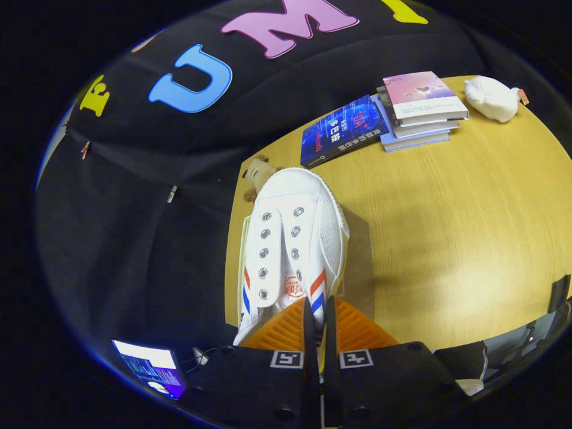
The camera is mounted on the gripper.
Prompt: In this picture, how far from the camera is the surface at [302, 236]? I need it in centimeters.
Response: ~14.0 centimeters

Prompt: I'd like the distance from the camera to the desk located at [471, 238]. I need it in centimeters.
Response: ~21.6 centimeters

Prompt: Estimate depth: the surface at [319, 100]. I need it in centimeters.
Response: ~62.2 centimeters

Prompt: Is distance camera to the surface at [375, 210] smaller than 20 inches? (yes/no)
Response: yes

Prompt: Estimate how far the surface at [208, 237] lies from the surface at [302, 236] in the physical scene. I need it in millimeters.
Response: ~1048 millimeters

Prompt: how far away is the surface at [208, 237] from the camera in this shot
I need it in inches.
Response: ~42.2 inches

